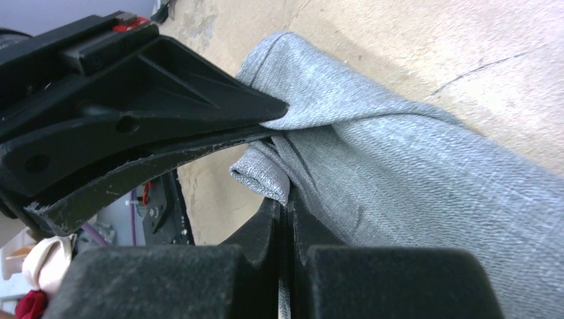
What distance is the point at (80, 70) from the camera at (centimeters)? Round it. The point at (80, 70) sits about 12 cm away.
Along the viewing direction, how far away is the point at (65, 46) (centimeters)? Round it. It's about 12 cm away.
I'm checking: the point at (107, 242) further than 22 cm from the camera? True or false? true
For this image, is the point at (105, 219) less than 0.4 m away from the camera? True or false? false
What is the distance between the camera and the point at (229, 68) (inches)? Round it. Its depth is about 10 in.
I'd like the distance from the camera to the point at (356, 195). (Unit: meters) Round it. Roughly 0.14 m from the viewpoint.
